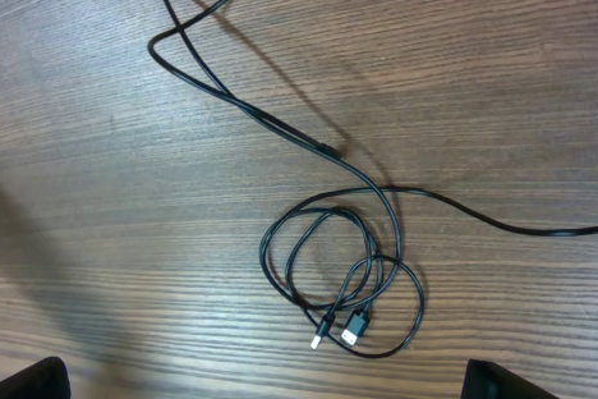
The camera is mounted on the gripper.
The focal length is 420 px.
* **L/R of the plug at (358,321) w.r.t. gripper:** right
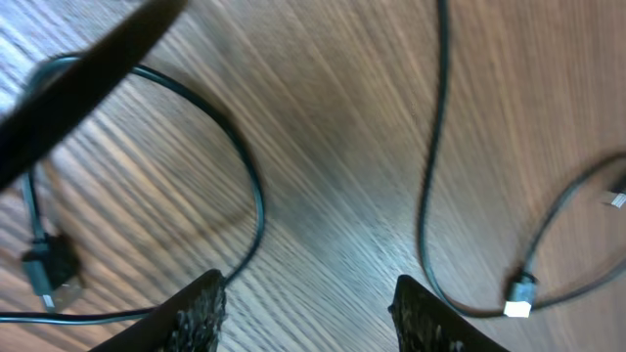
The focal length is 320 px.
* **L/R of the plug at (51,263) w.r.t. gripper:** left
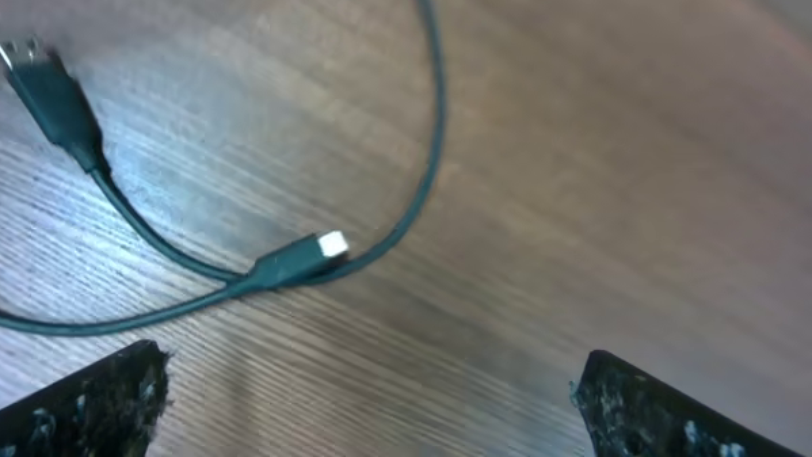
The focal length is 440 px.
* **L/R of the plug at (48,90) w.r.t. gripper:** left
